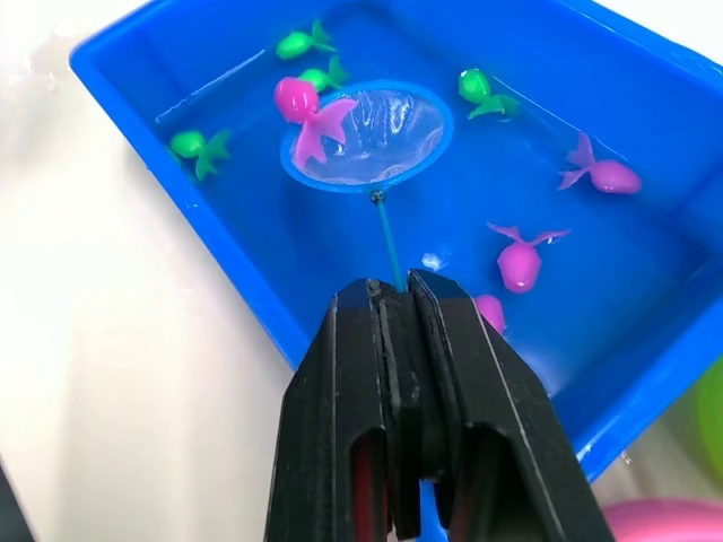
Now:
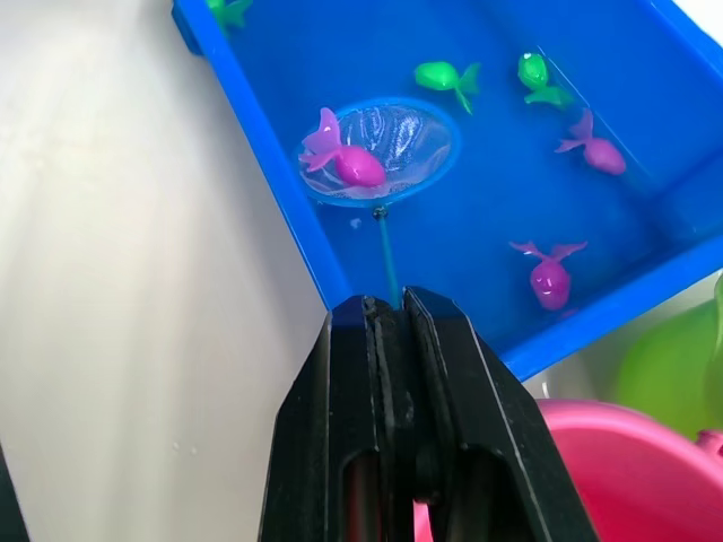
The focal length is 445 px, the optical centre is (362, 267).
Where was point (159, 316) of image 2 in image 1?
[257, 468]
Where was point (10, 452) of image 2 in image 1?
out of view
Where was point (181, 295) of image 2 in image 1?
[272, 441]
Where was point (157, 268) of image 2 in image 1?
[243, 418]
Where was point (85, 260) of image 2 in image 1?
[174, 426]
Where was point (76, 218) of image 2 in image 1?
[157, 386]
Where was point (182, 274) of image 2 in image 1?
[268, 420]
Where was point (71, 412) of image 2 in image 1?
out of view
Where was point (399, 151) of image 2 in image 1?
moved
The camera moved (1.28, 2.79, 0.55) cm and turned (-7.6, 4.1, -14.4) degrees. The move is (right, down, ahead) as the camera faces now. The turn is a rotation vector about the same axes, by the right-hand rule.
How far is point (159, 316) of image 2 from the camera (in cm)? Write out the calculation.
Same point in image 1: (257, 468)
Lens distortion: small
With the camera's turn undone = (257, 468) rotated by (7.6, -4.1, 14.4) degrees = (190, 370)
Shift in y = 370 - 316 = 54 px
Pixels from centre = 370 - 267 = 103 px
Depth = (focal length * move down - pixels from centre * move ahead) / shift = (445 * 2.79 - 103 * 0.55) / 54 = (1241.55 - 56.65) / 54 = 1184.9 / 54 = 21.9 cm
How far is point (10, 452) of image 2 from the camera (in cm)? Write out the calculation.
Same point in image 1: out of view, so can't triangulate
Depth by eye ~ 19.6 cm
